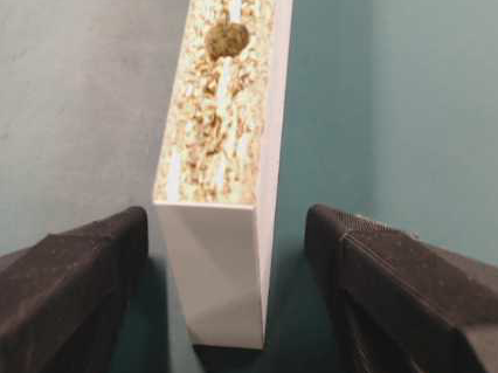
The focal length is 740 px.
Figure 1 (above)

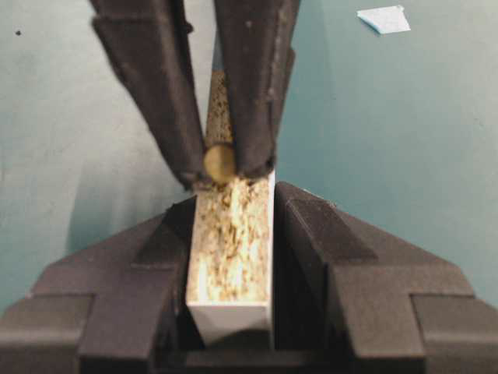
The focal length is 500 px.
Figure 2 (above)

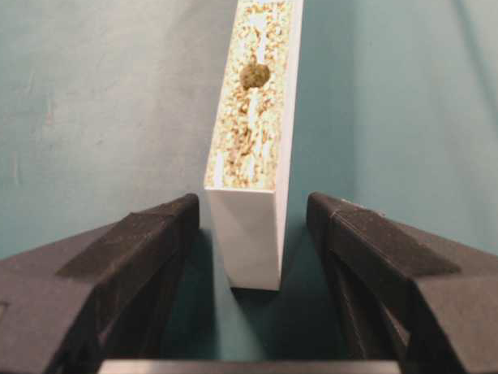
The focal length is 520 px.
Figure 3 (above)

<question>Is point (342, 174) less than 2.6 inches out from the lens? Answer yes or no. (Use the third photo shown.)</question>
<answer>no</answer>
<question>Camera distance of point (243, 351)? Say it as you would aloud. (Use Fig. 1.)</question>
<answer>five inches</answer>
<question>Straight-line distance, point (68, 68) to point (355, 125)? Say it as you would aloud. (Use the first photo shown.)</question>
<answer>three inches</answer>
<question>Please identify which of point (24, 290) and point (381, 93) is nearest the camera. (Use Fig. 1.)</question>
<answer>point (24, 290)</answer>
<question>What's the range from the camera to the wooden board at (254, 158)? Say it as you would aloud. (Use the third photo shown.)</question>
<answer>four inches</answer>
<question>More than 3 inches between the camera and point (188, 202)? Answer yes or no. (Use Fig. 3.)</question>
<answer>yes</answer>
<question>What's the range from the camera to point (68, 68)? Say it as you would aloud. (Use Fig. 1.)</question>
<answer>seven inches</answer>
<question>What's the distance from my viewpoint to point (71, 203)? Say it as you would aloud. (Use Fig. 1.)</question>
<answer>six inches</answer>
